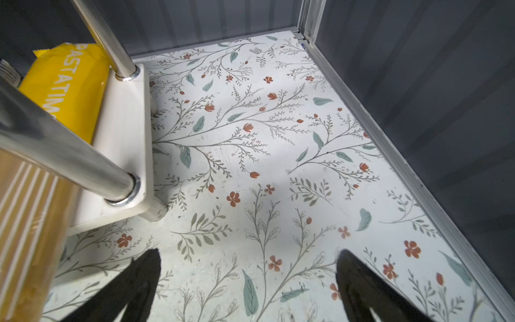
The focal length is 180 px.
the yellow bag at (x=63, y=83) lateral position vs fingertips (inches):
left: 7.5
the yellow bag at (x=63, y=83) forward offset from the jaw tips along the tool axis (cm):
14.0
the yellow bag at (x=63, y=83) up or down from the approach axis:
up
